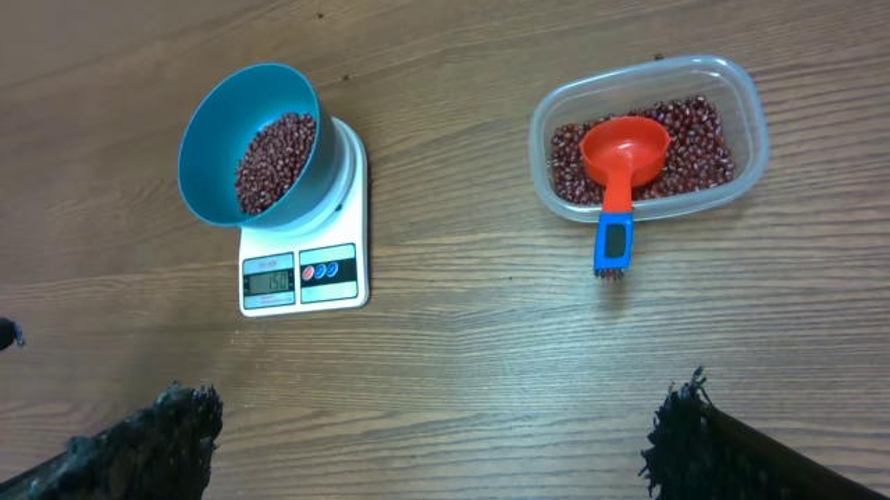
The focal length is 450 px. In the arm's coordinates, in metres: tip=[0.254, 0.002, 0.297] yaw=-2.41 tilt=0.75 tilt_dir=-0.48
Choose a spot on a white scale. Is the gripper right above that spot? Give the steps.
White scale: pixel (303, 257)
Spot straight below the gripper: (556, 381)
Error right in the picture ~ -0.246 m
Error up in the picture ~ 0.120 m
Picture right, in the arm's axes = (cos(yaw), sin(yaw)) = (cos(-2.41), sin(-2.41)) = (-0.744, -0.668)
Picture up, in the arm's axes = (-sin(yaw), cos(yaw)) = (0.668, -0.744)
Move = error right * picture right + error up * picture up = -0.246 * (-0.744, -0.668) + 0.120 * (0.668, -0.744) = (0.263, 0.075) m
Goal = tip + move = (0.254, 0.002) + (0.263, 0.075) = (0.517, 0.077) m
Length of the move = sqrt(0.263**2 + 0.075**2) = 0.273 m
Lined up (within 0.02 m)? 0.273 >= 0.02, so no
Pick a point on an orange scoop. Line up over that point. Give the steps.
Orange scoop: pixel (626, 145)
Spot straight below the gripper: (556, 381)
Error right in the picture ~ 0.068 m
Error up in the picture ~ 0.184 m
Picture right, in the arm's axes = (cos(yaw), sin(yaw)) = (cos(-2.41), sin(-2.41)) = (-0.744, -0.668)
Picture up, in the arm's axes = (-sin(yaw), cos(yaw)) = (0.668, -0.744)
Move = error right * picture right + error up * picture up = 0.068 * (-0.744, -0.668) + 0.184 * (0.668, -0.744) = (0.072, -0.182) m
Goal = tip + move = (0.254, 0.002) + (0.072, -0.182) = (0.326, -0.180) m
Length of the move = sqrt(0.072**2 + (-0.182)**2) = 0.196 m
Lined up before the move (within 0.02 m)? 0.196 >= 0.02, so no
